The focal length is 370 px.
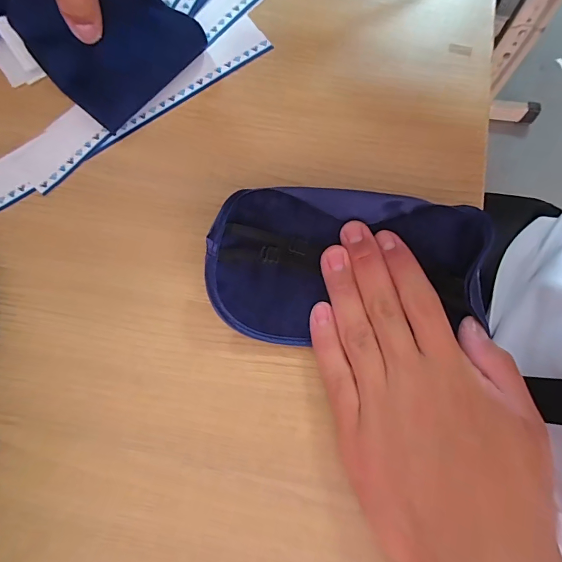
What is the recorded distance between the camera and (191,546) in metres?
0.19

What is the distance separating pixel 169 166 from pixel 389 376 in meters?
0.18

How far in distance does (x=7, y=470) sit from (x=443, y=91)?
352mm

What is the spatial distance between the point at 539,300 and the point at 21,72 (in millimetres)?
433

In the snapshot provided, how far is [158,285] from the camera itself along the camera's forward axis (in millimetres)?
223

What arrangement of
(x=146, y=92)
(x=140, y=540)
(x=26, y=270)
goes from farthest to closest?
(x=146, y=92) → (x=26, y=270) → (x=140, y=540)

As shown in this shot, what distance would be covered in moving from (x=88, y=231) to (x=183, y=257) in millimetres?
63

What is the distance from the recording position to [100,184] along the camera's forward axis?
0.781 ft

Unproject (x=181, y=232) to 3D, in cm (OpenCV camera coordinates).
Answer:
(-6.2, -3.0, 23.0)

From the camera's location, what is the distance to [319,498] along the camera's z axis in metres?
0.20

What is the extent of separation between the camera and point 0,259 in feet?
0.75

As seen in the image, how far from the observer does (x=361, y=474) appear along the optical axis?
0.18 meters

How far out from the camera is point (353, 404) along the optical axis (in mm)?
189

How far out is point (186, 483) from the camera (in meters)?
0.20

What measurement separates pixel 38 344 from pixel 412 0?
0.34 metres

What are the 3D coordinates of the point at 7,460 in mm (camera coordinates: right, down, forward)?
(-150, 98, 203)

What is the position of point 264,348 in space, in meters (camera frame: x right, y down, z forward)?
(-0.010, 0.039, 0.215)

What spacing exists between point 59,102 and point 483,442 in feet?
1.05

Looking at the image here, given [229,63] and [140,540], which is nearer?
[140,540]

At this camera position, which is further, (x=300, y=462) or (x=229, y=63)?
(x=229, y=63)

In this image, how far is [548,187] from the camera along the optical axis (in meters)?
1.34

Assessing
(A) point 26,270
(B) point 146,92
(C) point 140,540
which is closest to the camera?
(C) point 140,540

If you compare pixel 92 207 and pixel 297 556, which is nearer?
pixel 297 556
